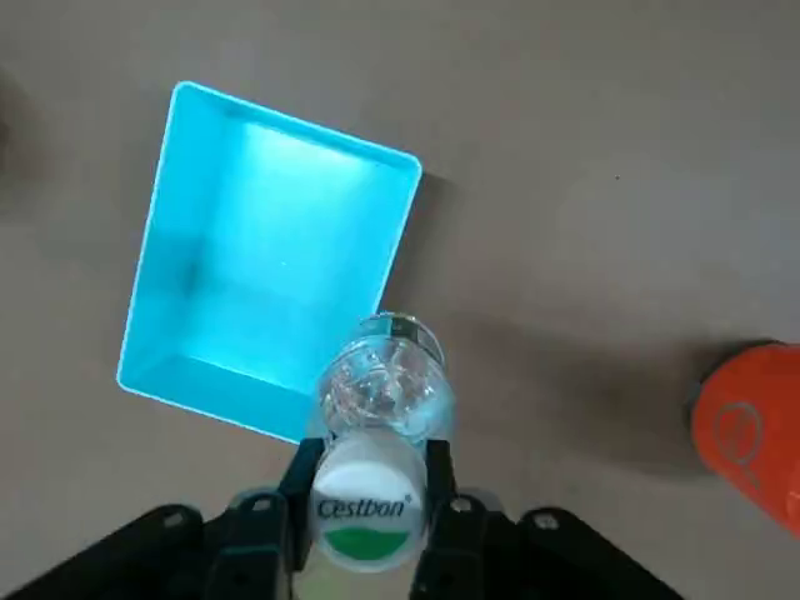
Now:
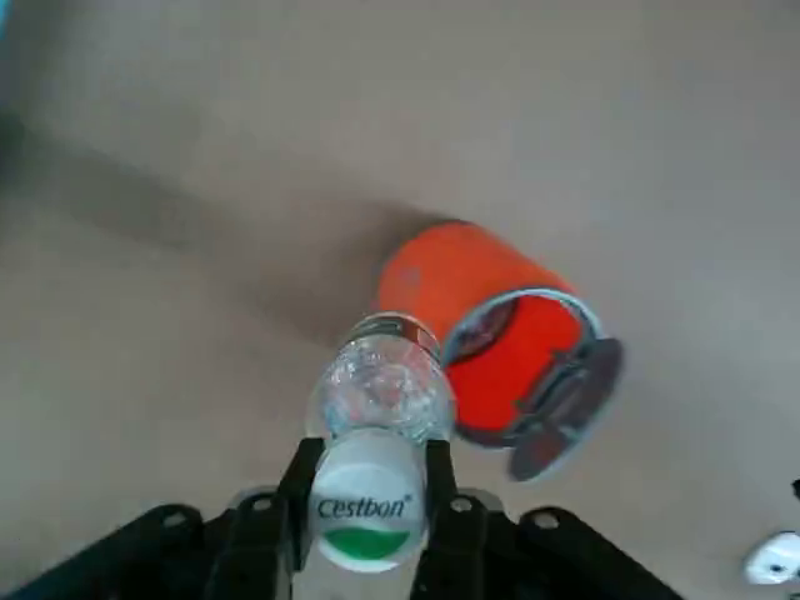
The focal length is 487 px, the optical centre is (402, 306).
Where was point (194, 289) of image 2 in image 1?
[532, 440]
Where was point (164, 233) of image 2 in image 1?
[507, 398]
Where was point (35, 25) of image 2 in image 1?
[417, 265]
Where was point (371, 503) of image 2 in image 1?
moved
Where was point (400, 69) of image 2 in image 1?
[700, 225]
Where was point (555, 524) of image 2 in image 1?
on the gripper
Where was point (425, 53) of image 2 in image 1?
[722, 206]
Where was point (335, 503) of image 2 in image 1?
moved
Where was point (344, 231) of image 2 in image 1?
[660, 372]
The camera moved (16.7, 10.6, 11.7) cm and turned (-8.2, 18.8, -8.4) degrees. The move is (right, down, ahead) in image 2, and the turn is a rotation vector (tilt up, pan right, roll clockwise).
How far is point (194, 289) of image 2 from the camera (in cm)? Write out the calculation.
Match in image 1: (532, 440)
Lens distortion: small
Corrected for the turn = (532, 440) rotated by (8.2, -18.8, 8.4) degrees = (353, 370)
Disparity in x = 353 - 194 = 159 px
Pixels from centre = 353 - 402 = -49 px
Depth = (focal length * move right - pixels from centre * move ahead) / disparity = (487 * 16.7 - (-49) * 11.7) / 159 = (8132.9 - (-573.3)) / 159 = 8706.2 / 159 = 54.8 cm
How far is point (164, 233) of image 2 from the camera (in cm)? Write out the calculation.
Match in image 1: (507, 398)
Lens distortion: small
Corrected for the turn = (507, 398) rotated by (8.2, -18.8, 8.4) degrees = (336, 328)
Disparity in x = 336 - 164 = 172 px
Pixels from centre = 336 - 402 = -66 px
Depth = (focal length * move right - pixels from centre * move ahead) / disparity = (487 * 16.7 - (-66) * 11.7) / 172 = (8132.9 - (-772.2)) / 172 = 8905.1 / 172 = 51.8 cm
